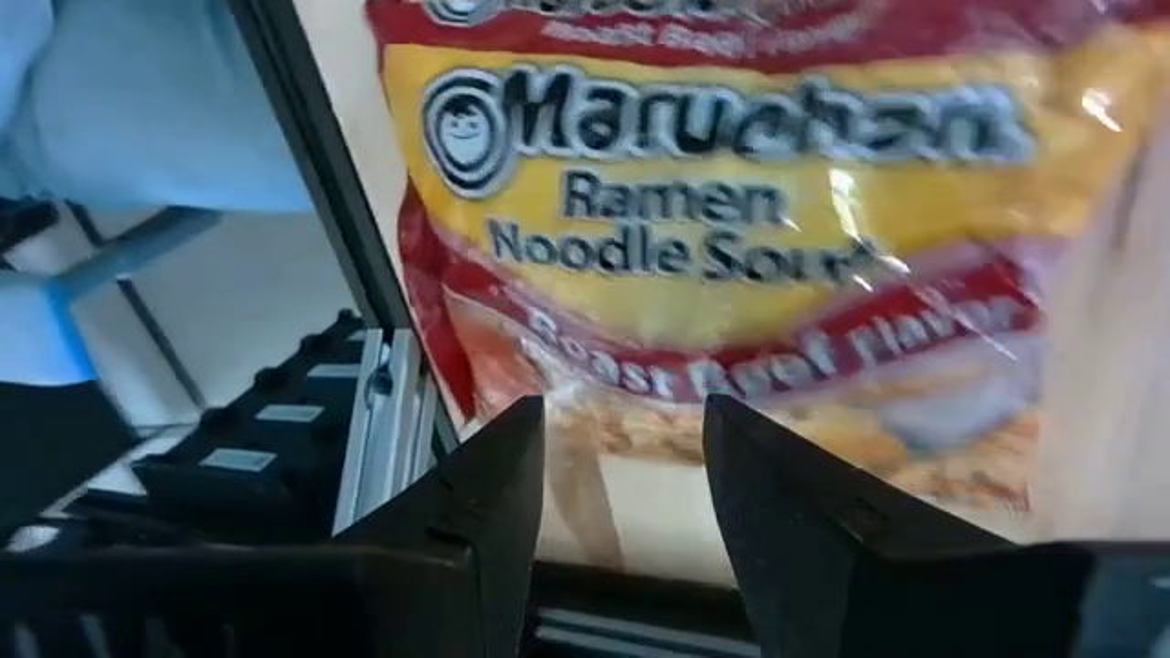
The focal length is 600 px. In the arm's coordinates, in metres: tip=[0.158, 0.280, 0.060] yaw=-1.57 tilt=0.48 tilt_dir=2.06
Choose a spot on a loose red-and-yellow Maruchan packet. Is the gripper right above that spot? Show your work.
Loose red-and-yellow Maruchan packet: pixel (712, 238)
Spot straight below the gripper: (692, 335)
Offset right in the picture ~ 0.002 m
Offset up in the picture ~ 0.024 m
Picture right, in the arm's axes = (cos(yaw), sin(yaw)) = (cos(-1.57), sin(-1.57)) = (0.001, -1.000)
Picture up, in the arm's axes = (-sin(yaw), cos(yaw)) = (1.000, 0.001)
Move = offset right * picture right + offset up * picture up = 0.002 * (0.001, -1.000) + 0.024 * (1.000, 0.001) = (0.024, -0.002) m
Target = tip + move = (0.158, 0.280) + (0.024, -0.002) = (0.182, 0.278) m
Length of the move = sqrt(0.024**2 + (-0.002)**2) = 0.024 m
Lined up (within 0.02 m)? 0.024 >= 0.02, so no
